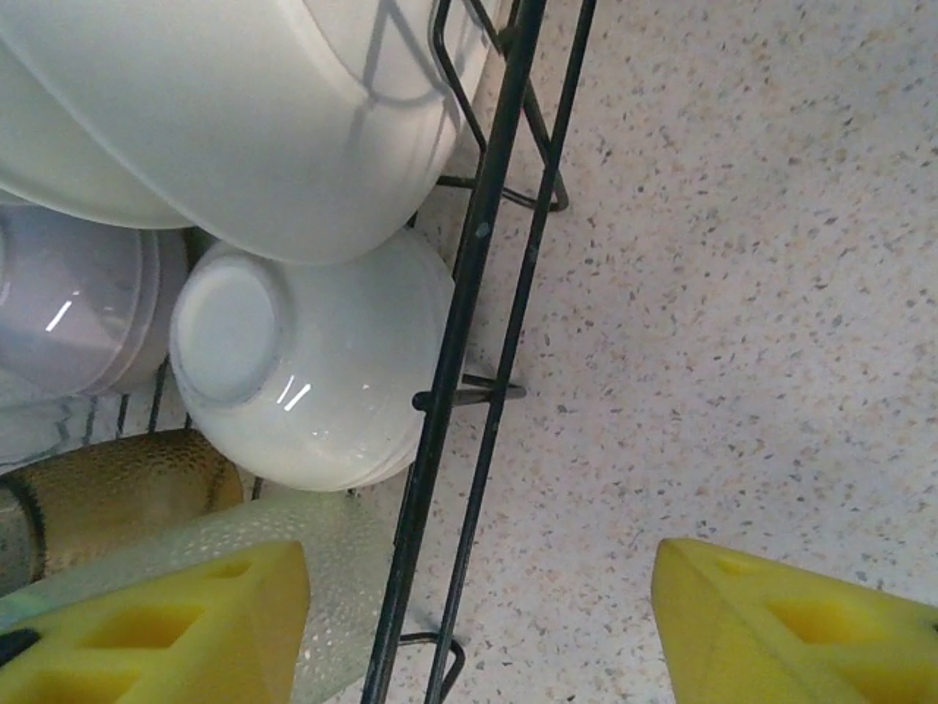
Q1. After a horizontal flip of this frame, like a selfie preview, where would the white plate @ 268,132 appear: right or left?
A1. right

Q2. If each half of the frame held a separate inventory, which half's inventory, left or right, would contain the white plate @ 268,132?
A2. left

